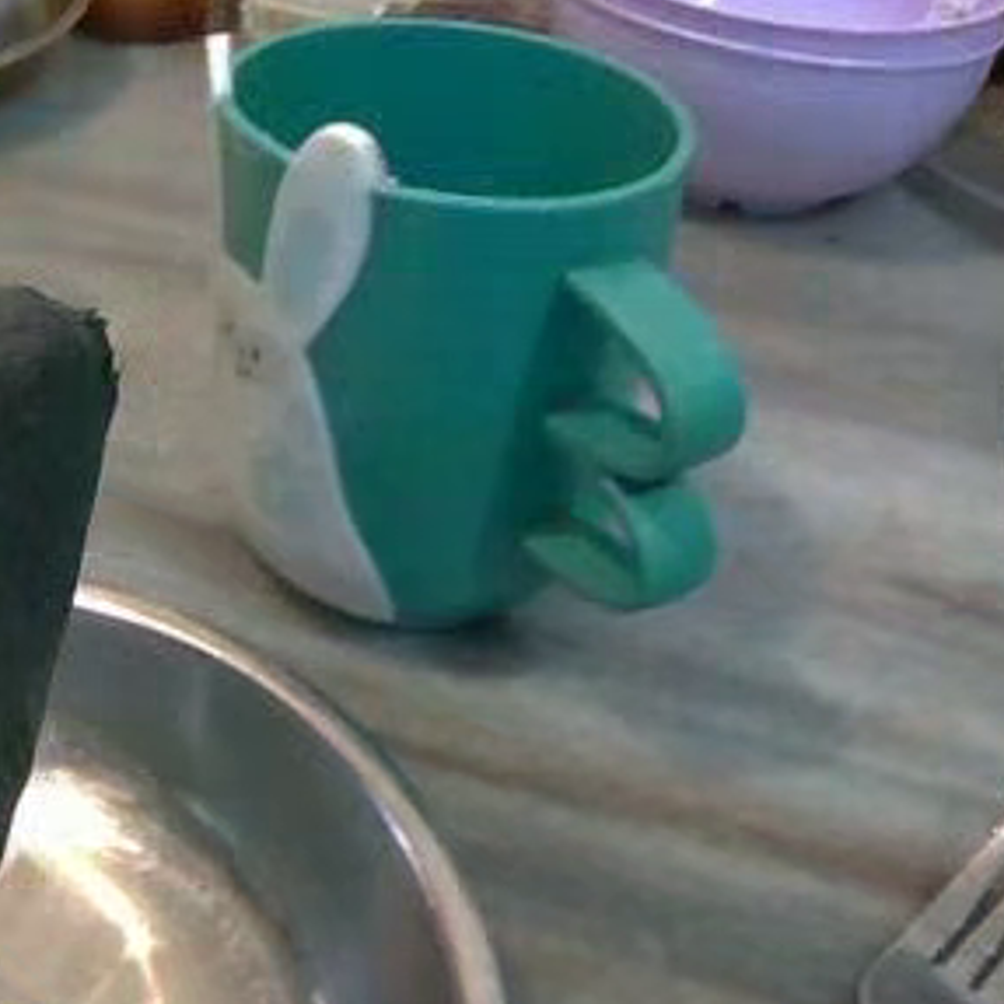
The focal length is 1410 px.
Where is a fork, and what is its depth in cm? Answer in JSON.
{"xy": [981, 935], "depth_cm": 21.5}
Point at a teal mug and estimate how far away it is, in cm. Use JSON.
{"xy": [442, 313], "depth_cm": 21.0}
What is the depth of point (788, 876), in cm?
22.3
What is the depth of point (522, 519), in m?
0.234
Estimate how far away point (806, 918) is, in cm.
21.6
